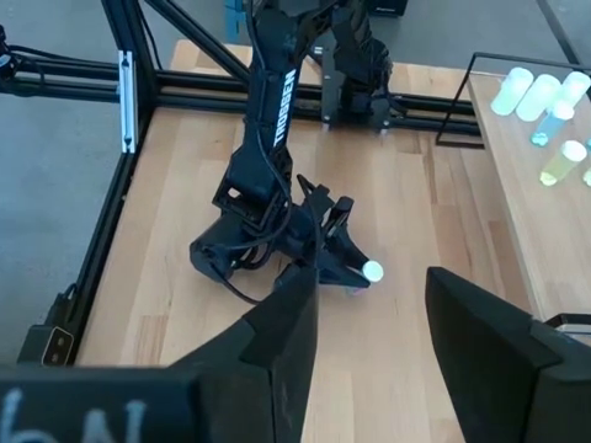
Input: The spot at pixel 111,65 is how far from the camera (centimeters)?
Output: 72.5 cm.
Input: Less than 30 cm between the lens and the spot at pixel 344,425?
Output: No.
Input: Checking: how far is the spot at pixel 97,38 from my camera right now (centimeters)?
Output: 206.9 cm.
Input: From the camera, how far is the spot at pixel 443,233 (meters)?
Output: 0.610 m.
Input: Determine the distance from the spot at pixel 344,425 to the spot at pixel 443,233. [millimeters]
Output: 321 mm.
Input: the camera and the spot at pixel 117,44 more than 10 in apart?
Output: Yes.
